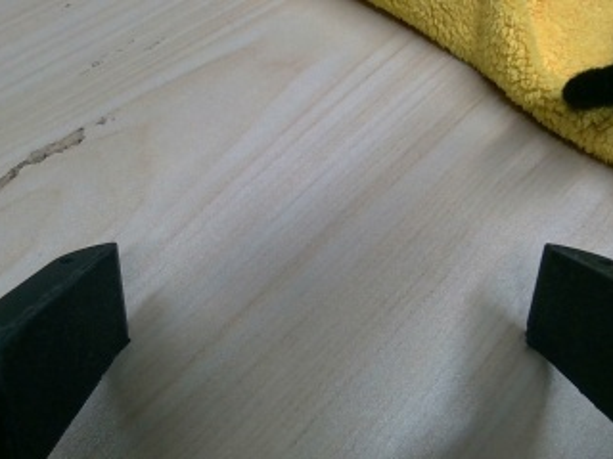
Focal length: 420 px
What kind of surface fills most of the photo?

Pale wood with visible grain

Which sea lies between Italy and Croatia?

The Adriatic Sea lies between Italy and Croatia.

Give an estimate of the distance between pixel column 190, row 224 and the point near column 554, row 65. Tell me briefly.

About 12.3 centimetres.

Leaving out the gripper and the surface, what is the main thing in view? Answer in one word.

Cloth

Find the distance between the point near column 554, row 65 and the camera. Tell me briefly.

Approximately 13.4 centimetres.

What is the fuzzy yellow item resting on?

The fuzzy yellow item is resting on a light wooden surface.

